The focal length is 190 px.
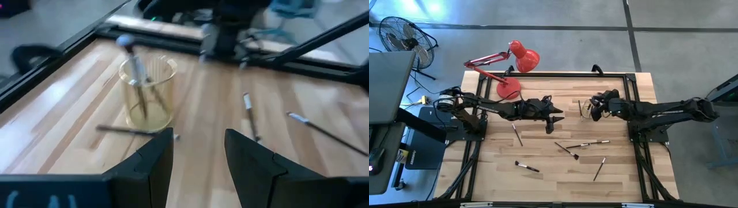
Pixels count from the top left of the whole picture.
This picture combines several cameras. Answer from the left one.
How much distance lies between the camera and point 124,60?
46.7cm

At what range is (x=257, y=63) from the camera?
0.494 m

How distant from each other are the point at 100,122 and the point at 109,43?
0.949 ft

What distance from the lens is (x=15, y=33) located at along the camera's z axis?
2144 millimetres

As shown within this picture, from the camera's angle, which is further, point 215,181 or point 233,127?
point 233,127

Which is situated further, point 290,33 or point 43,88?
point 290,33

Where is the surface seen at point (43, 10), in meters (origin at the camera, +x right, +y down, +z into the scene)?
(-2.086, -1.397, 2.710)

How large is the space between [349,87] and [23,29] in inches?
122.01

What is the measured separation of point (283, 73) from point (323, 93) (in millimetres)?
102

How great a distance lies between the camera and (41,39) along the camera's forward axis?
211.0 centimetres

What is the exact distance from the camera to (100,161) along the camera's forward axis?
0.270 metres

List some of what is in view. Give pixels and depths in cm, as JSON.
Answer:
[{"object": "cup", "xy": [134, 66], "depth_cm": 27.1}]

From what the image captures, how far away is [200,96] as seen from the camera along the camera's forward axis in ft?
1.294

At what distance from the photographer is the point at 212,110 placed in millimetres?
367

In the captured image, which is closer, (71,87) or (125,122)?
(125,122)

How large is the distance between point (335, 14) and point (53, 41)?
13.578ft

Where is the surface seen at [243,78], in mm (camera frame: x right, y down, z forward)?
(141, -65, 456)

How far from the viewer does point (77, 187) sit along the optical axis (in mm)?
34
